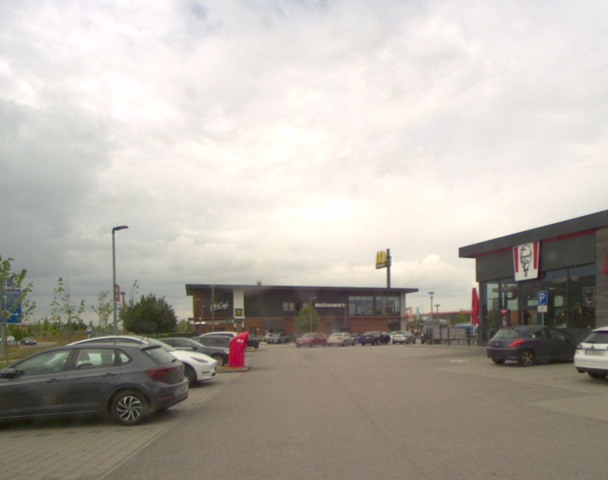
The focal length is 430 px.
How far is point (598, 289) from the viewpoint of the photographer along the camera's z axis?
693 inches

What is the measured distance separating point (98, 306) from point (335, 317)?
164 feet

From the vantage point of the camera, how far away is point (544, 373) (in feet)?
42.7

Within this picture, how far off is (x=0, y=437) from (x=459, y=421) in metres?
8.02

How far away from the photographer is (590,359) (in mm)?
9497

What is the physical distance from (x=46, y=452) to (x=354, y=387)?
7.60 m

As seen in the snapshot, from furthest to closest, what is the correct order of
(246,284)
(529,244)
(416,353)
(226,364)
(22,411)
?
1. (246,284)
2. (416,353)
3. (529,244)
4. (226,364)
5. (22,411)

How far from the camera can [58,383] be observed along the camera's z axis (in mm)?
7467

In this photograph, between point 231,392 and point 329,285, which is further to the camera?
point 329,285

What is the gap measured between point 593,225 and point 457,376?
34.1 ft

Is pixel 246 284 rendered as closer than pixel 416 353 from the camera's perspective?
No

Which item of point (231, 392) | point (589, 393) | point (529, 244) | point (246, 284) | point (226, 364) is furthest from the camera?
point (246, 284)

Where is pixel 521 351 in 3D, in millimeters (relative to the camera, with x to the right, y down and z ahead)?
(7697, 3863, 14051)

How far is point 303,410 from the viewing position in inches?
338

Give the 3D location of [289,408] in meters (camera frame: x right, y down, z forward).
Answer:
(-0.32, 3.65, 8.97)

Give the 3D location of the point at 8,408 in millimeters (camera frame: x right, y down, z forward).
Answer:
(-4807, 2804, 7323)

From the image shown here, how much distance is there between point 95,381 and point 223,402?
3.50 m

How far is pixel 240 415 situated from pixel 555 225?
18.4 metres

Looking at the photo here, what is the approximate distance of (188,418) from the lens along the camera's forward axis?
8.41 m

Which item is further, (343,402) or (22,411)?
(343,402)

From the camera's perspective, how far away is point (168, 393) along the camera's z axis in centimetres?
764

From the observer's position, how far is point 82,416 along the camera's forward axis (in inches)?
287

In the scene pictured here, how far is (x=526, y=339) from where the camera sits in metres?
14.3
